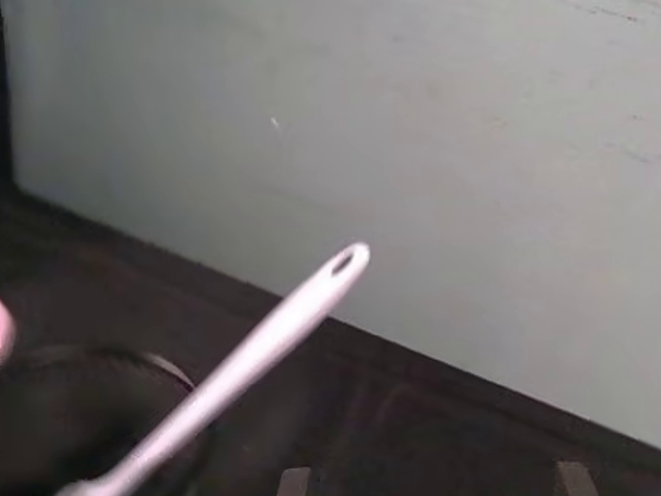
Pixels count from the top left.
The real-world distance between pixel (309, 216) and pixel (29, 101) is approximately 45.2 centimetres.
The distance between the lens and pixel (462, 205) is 72.6 centimetres.
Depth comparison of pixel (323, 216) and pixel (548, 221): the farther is pixel (323, 216).
